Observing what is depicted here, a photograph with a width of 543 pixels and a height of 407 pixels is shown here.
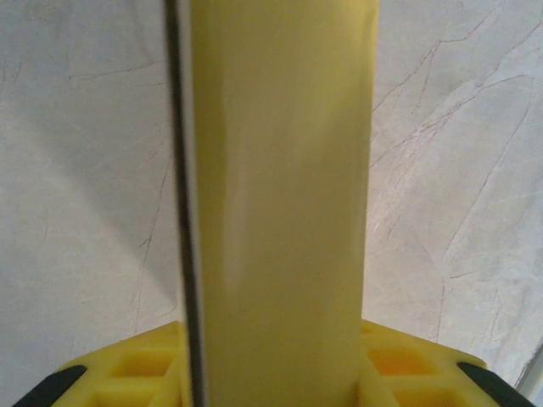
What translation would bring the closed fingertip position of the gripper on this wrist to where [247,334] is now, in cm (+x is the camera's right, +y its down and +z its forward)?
(-0.4, -1.3, -3.6)

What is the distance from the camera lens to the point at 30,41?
0.16 metres

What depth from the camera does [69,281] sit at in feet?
0.59

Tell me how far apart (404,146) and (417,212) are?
0.131 feet

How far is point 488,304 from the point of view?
20.9 cm

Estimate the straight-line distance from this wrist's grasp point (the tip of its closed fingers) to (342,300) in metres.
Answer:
0.04

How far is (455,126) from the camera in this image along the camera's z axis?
193mm

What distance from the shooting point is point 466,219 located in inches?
7.90

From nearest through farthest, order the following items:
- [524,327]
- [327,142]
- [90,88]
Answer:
[327,142] < [90,88] < [524,327]

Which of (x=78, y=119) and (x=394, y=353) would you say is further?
(x=78, y=119)

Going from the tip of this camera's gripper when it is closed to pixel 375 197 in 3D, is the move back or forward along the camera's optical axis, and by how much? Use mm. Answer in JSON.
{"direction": "forward", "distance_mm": 100}

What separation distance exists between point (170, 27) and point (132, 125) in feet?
0.18

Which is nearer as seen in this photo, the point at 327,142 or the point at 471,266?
the point at 327,142

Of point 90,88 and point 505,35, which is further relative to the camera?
point 505,35

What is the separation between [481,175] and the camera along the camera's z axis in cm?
19.8

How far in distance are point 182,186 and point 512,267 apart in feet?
0.68

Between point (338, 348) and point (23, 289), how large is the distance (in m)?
0.19

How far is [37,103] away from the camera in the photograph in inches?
6.59

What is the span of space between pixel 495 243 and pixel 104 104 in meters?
0.24

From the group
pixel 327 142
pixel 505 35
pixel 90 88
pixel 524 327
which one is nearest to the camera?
pixel 327 142

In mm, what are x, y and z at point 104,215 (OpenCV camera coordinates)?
(-87, 6, 177)

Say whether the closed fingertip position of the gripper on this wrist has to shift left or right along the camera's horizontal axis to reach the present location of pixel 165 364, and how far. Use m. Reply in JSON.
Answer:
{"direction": "left", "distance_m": 0.022}

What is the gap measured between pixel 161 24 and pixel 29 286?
6.12 inches

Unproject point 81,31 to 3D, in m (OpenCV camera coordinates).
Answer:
(-0.093, -0.087, 0.166)

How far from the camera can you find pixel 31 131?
169mm

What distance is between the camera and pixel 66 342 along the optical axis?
183 mm

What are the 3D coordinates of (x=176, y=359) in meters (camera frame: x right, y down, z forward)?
(-0.018, 0.031, 0.067)
